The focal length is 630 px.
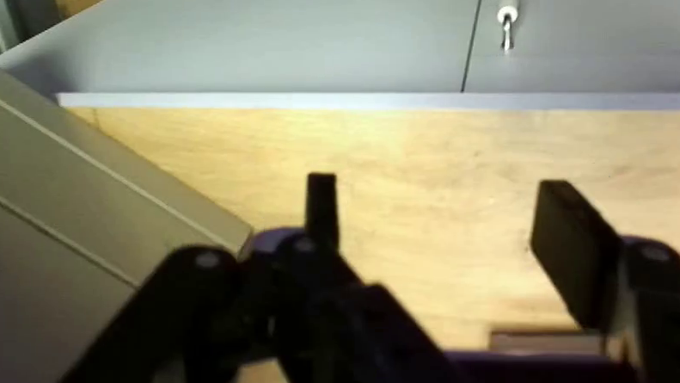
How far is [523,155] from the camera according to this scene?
1.866 feet

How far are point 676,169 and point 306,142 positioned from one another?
1.067 ft

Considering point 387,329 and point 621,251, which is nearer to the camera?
point 387,329

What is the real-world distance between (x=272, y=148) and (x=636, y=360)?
1.820 ft

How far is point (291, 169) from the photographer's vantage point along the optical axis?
642 mm

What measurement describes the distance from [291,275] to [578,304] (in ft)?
0.23

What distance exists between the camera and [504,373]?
0.323ft

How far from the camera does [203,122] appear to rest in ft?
2.08

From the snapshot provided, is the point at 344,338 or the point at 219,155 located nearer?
the point at 344,338

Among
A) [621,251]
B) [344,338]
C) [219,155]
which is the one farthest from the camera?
[219,155]

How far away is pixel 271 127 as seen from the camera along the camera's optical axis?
24.43 inches

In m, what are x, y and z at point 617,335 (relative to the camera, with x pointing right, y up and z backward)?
(0.051, -0.026, -0.120)

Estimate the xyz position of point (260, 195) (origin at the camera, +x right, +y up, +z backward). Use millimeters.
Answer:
(-85, -4, -671)

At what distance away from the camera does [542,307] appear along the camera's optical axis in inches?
26.00

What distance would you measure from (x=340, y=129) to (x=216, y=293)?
0.49m

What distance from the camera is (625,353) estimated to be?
4.09 inches

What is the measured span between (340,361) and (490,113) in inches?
19.21

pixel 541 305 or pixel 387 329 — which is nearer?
pixel 387 329

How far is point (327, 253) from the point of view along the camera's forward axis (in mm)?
128

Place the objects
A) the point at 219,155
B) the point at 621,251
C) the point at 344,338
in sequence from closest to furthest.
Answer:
the point at 344,338 → the point at 621,251 → the point at 219,155

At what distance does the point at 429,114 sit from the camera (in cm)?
56.9

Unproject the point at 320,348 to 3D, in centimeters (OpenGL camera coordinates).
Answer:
(-0.3, -2.3, -9.5)
